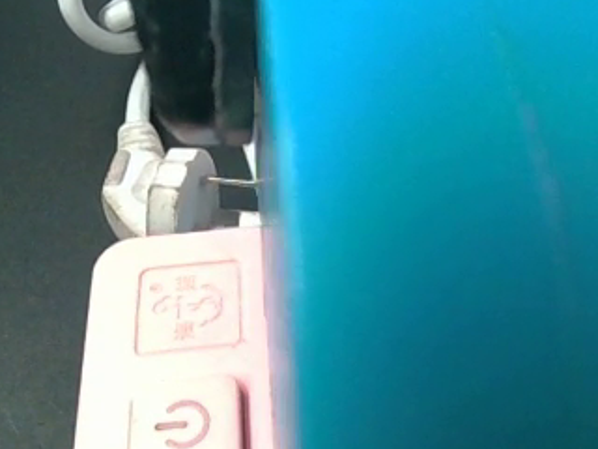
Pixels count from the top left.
> What's the camera depth reading for the surface at (27,320)? A rough figure will do.
20 cm.
> distance camera the surface at (47,277)
A rough figure will do.
21 cm.
> Distance, the surface at (236,6) to the surface at (165,272)? A rough figure will do.
6 cm.
